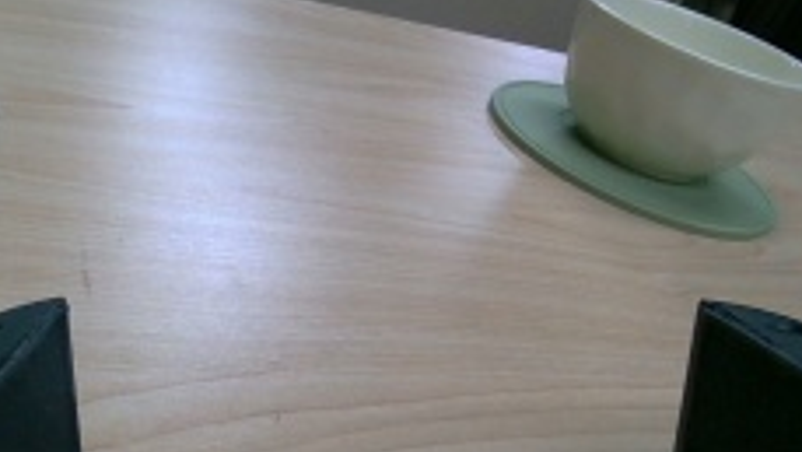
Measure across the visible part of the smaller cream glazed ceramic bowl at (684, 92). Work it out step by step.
Real span ≈ 9.8 cm
Edge pixels: (569, 53), (771, 133)
Apparent span = sqrt((771 - 569)^2 + (133 - 53)^2) = 217 px
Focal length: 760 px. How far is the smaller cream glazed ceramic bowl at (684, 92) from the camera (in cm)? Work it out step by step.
Distance from the camera = focal length * real span / apparent span = 760 * 9.8 / 217 = 34.3 cm
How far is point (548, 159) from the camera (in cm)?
36.1
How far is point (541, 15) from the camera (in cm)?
168.2
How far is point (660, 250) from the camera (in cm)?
32.4
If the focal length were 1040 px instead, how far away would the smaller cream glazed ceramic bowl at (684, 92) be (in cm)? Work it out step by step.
Distance from the camera = focal length * real span / apparent span = 1040 * 9.8 / 217 = 47.0 cm
